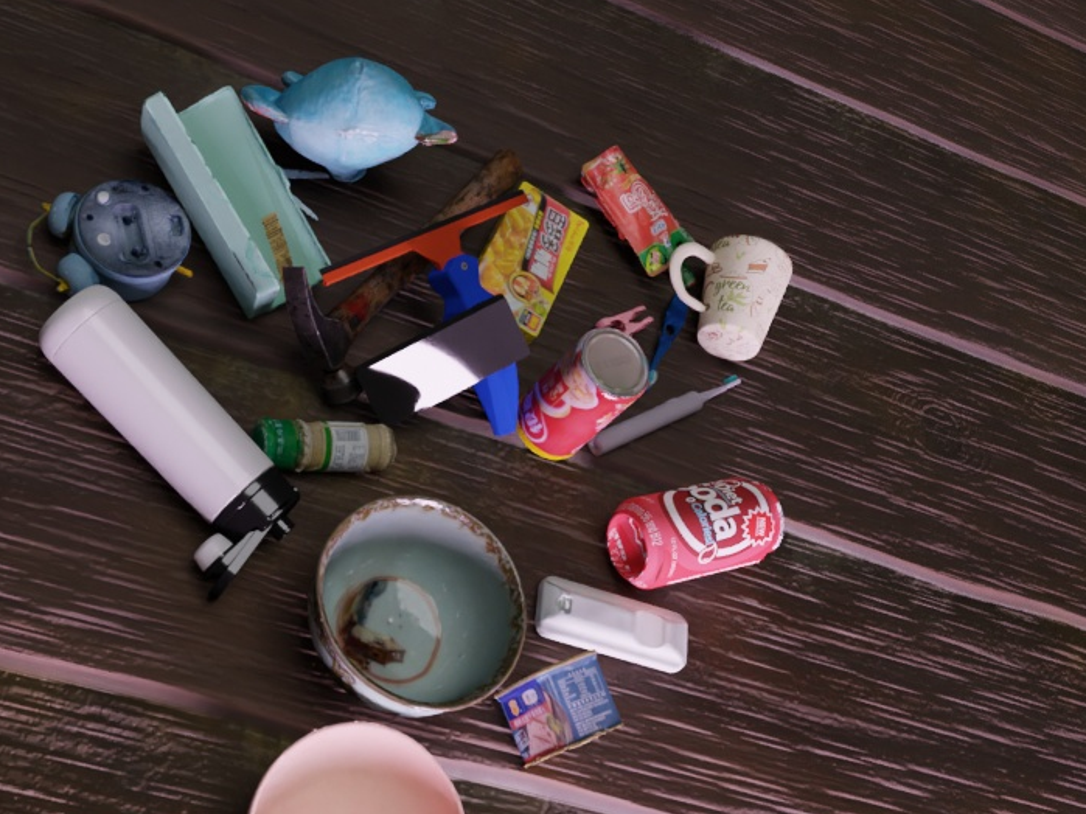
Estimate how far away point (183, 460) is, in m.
1.00
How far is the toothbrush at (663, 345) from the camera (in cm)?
132.4
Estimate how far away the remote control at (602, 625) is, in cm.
114.6
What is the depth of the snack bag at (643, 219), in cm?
137.6
